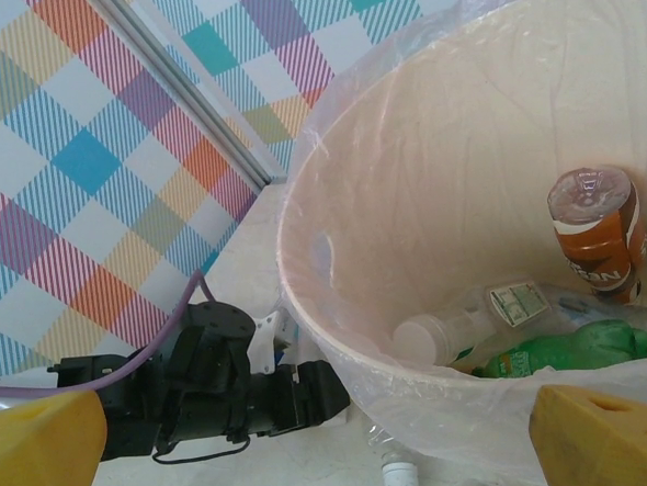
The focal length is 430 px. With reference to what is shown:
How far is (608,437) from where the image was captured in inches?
2.80

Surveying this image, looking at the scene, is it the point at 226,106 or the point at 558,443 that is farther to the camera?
the point at 226,106

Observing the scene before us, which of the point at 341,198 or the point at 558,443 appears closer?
the point at 558,443

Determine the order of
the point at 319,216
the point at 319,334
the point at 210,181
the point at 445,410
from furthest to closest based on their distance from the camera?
the point at 210,181 → the point at 319,216 → the point at 319,334 → the point at 445,410

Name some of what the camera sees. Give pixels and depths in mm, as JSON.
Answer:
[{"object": "beige bin", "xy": [326, 314], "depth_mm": 202}, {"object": "brown bottle", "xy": [598, 232], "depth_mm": 310}]

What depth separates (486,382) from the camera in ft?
0.435

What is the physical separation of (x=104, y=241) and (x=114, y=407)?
1.769ft

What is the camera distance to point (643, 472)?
0.065m

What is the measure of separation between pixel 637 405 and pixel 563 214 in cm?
27.6

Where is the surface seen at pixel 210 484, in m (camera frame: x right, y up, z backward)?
(-0.143, -0.305, -0.532)

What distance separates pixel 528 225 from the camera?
397 mm

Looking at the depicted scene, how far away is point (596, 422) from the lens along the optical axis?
7.4 centimetres

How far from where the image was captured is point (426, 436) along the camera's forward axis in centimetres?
16.8

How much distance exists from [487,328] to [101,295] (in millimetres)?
691

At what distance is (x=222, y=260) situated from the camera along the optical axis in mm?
874

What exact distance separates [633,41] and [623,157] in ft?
0.287

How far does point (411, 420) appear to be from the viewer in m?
0.161

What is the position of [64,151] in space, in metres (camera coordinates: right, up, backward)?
(-0.446, 0.156, -0.723)
